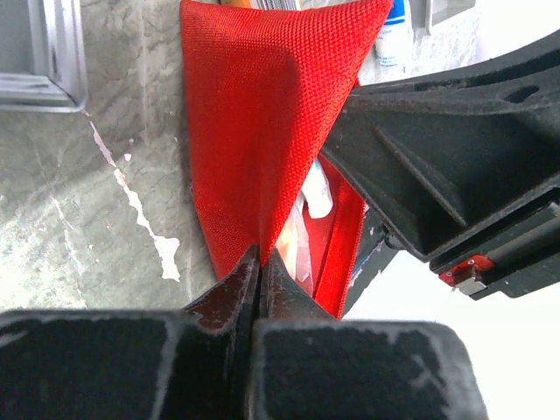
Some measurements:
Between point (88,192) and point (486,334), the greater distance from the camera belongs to point (486,334).
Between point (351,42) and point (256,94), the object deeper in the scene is point (256,94).
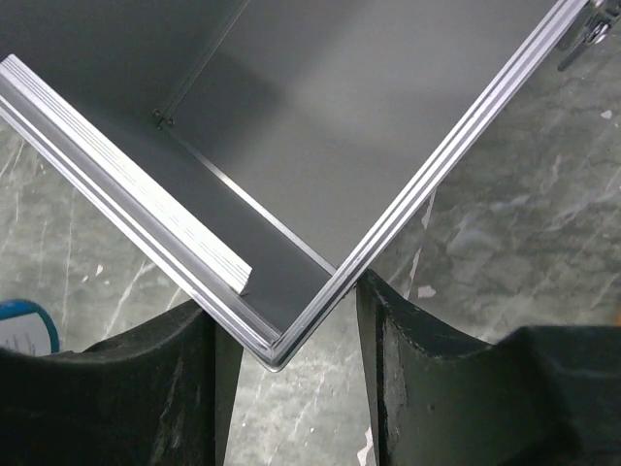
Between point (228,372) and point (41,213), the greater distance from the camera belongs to point (41,213).
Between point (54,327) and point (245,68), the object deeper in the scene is point (54,327).
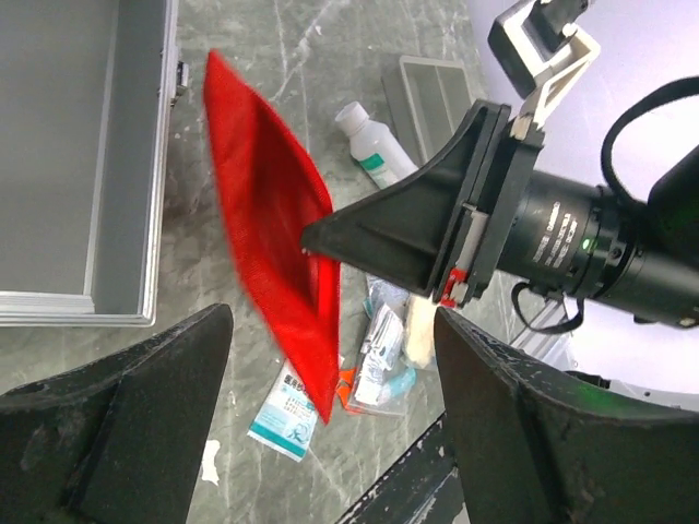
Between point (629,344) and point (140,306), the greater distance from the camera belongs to point (629,344).
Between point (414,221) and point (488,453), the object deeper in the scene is point (414,221).
